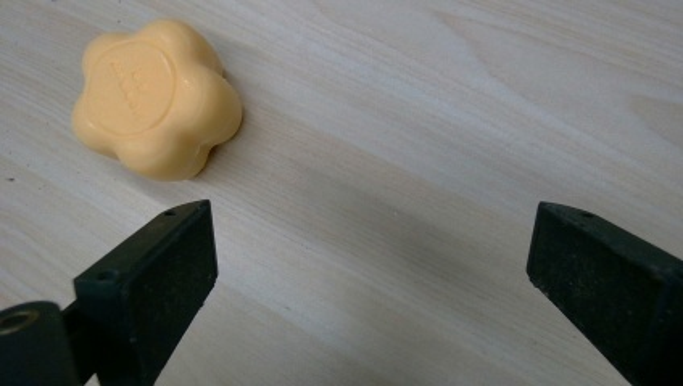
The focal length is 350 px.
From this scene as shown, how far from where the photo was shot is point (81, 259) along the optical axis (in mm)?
168

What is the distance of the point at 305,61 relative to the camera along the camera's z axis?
0.160m

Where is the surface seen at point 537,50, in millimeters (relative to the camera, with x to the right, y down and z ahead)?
(82, -59, 145)

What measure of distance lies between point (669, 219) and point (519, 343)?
0.074 meters

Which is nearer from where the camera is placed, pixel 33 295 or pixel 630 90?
pixel 630 90

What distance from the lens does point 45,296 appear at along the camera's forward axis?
169mm

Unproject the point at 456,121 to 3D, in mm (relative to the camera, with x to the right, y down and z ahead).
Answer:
(49, -30, 148)

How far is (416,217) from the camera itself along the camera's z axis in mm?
146

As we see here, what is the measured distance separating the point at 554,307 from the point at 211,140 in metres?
0.152

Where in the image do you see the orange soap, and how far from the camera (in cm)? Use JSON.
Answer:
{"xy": [152, 97], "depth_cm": 13.1}

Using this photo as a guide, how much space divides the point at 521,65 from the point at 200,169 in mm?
144

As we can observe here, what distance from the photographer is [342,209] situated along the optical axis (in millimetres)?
151

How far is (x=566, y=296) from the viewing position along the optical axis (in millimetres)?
81

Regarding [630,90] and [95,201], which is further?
[95,201]

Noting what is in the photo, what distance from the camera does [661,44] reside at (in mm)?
138

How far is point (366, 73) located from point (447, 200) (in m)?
0.066

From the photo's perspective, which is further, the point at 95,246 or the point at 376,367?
the point at 95,246

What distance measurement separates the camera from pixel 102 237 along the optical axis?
0.548ft
